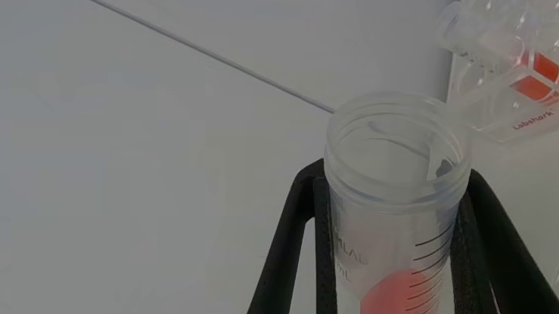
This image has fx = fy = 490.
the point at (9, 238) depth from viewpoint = 35.2cm
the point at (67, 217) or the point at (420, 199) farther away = the point at (67, 217)
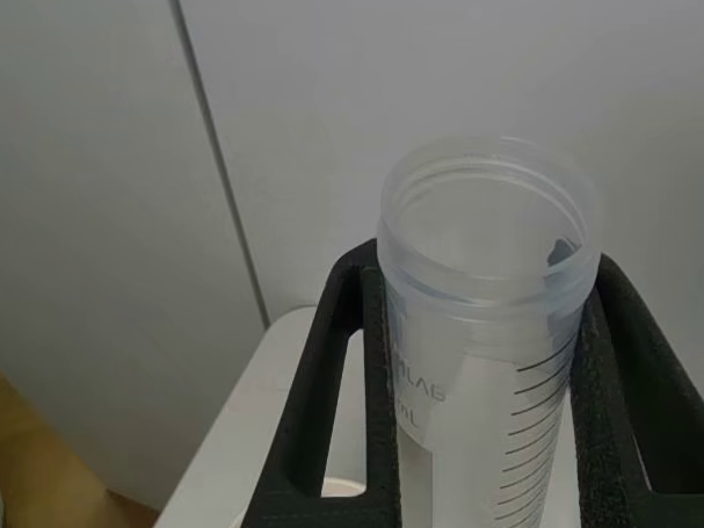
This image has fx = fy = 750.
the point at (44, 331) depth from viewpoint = 74.2cm
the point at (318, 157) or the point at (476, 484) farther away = the point at (318, 157)
